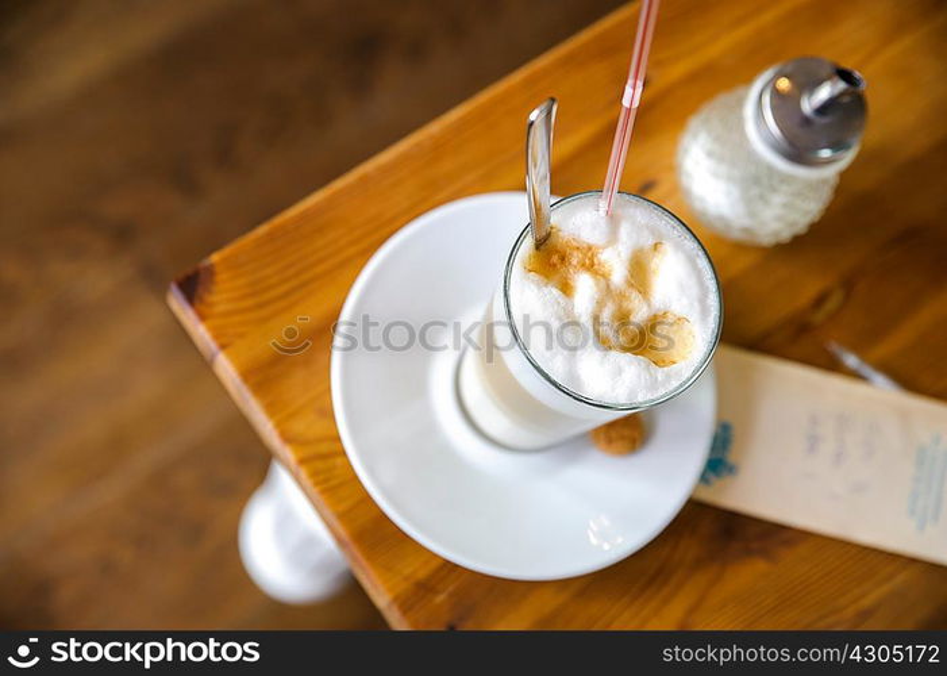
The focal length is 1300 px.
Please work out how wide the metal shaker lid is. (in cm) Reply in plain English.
My estimate is 4.4 centimetres.
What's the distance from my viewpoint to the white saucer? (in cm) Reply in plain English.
55.0 centimetres.
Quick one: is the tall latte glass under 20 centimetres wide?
Yep.
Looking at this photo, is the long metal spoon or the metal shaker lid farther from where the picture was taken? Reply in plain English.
The metal shaker lid is deeper.
